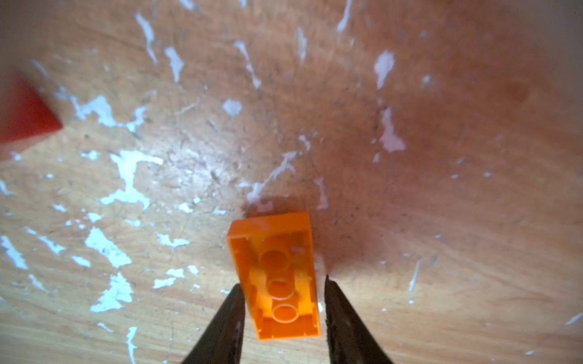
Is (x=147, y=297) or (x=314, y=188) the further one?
(x=147, y=297)

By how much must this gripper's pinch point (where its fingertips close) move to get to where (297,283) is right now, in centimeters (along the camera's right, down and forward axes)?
(0.5, -0.6, -0.3)

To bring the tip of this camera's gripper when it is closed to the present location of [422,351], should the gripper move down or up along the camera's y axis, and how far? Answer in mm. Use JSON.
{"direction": "down", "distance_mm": 54}

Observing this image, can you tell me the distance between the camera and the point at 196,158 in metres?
0.08

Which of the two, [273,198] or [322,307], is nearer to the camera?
[273,198]

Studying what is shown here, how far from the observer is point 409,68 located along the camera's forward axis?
0.07 meters

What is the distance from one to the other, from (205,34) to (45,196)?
3.77 inches

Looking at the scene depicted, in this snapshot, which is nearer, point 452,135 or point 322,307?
point 452,135

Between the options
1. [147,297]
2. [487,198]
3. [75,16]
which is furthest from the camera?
[147,297]

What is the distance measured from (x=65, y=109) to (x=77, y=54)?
2.0 cm

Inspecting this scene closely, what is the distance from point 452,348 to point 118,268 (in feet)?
0.66

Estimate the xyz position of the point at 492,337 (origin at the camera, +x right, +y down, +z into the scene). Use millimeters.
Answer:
(127, 92, 125)

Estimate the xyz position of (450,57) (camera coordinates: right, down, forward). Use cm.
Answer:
(5.3, -3.6, 6.6)

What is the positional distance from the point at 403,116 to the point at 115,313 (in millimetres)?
176

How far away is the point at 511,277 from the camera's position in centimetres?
10.4

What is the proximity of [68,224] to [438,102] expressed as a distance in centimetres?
16.1

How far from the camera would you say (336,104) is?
72 mm

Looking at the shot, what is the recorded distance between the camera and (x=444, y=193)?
85 mm

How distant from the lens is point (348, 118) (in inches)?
2.89

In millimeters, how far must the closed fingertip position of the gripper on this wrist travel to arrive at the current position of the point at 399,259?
57

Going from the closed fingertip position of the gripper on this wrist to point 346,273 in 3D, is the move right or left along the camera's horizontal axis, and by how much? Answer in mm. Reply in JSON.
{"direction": "right", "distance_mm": 31}

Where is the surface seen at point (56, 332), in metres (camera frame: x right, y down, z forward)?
(-0.142, 0.090, 0.127)

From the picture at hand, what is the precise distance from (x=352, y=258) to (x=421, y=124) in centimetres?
6.3

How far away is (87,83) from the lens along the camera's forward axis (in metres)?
0.07

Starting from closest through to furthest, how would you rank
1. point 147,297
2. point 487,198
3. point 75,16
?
point 75,16, point 487,198, point 147,297

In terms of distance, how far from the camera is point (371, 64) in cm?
6.7

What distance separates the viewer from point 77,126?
7.6cm
